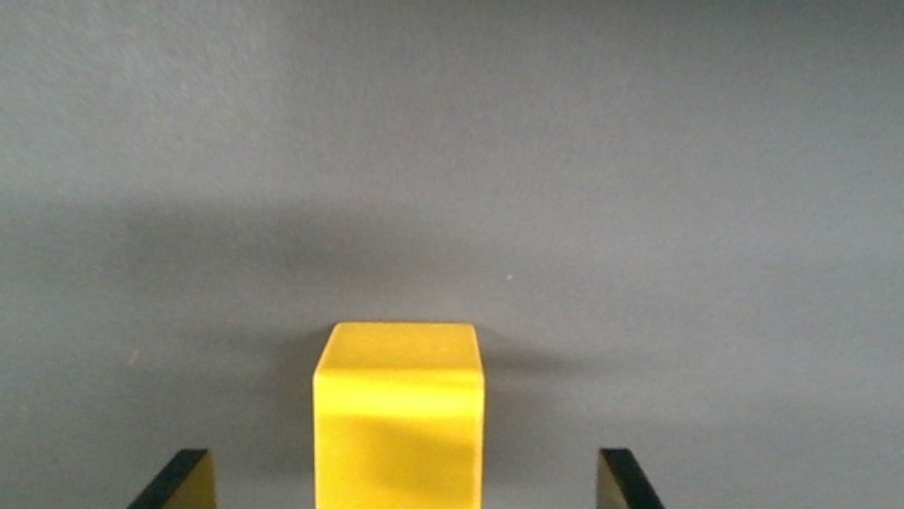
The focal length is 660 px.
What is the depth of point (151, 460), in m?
0.243
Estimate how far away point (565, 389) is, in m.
0.242
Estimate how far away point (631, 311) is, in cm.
23.8
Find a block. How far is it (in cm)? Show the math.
Pixel: (399, 421)
Edge pixels: (313, 423), (484, 423)
Size in the image = 484 − 313 = 171 px
True size ≈ 4.9 cm
Depth = focal length × true size ÷ size in the image = 660 × 4.9 ÷ 171 = 18.9 cm
